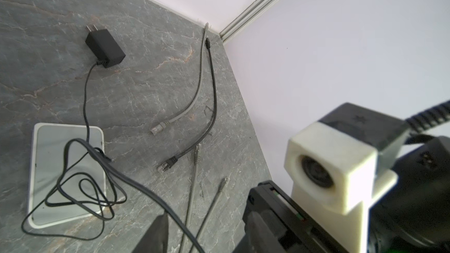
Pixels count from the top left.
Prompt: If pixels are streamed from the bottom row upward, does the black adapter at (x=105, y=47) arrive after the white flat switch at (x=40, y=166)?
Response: yes

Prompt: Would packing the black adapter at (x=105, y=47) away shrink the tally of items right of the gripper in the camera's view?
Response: no

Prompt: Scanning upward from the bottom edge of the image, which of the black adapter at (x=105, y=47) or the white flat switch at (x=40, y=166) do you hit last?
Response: the black adapter

